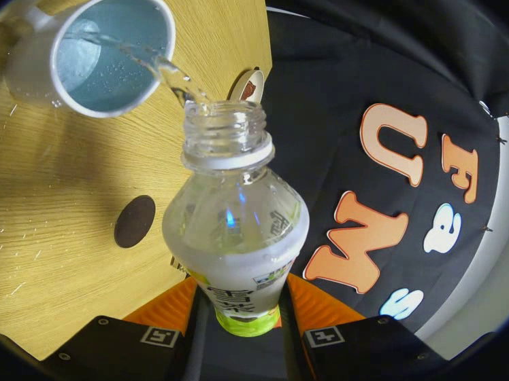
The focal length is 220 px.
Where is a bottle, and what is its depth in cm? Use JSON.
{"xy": [235, 225], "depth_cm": 7.5}
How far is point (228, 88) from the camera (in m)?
0.46
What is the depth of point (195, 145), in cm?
7.1
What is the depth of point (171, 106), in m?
0.29
